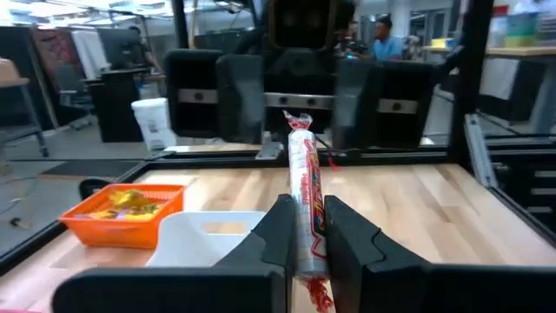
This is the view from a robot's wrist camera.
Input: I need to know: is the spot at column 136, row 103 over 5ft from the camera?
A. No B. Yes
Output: B
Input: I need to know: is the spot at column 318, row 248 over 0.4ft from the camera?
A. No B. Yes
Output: A
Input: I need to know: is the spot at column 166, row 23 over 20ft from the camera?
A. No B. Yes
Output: A
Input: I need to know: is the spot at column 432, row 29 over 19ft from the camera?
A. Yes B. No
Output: B
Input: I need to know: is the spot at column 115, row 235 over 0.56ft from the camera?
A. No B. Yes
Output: B
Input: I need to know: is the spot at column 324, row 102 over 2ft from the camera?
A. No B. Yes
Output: A
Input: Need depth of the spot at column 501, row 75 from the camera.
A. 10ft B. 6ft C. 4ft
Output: A
